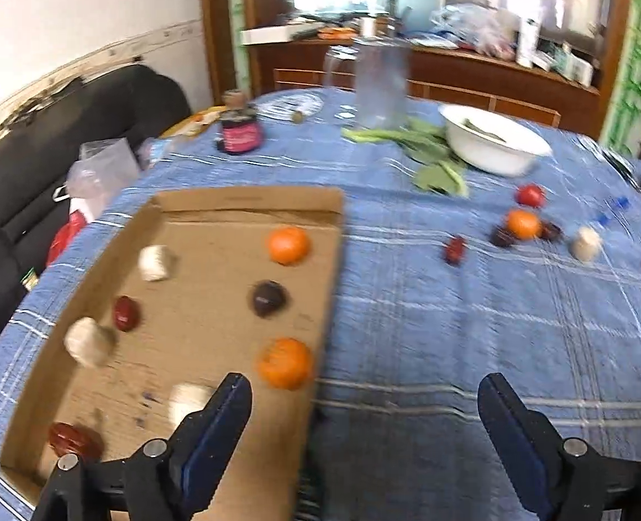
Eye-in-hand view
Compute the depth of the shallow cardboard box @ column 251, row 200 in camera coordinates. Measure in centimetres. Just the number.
31.4

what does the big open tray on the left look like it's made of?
It looks like it's made of brown cardboard.

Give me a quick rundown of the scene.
A table with a blue checked cloth holds a shallow cardboard box with orange, white, dark and reddish produce-like items in it. More small items, some green leaves, a white bowl, a clear pitcher and a dark jar sit on the cloth. Two black gripper fingers show at the bottom, with a black sofa and a wooden cabinet behind.

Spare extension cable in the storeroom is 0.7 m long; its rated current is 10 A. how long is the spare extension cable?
0.7 m

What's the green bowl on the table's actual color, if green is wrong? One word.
White

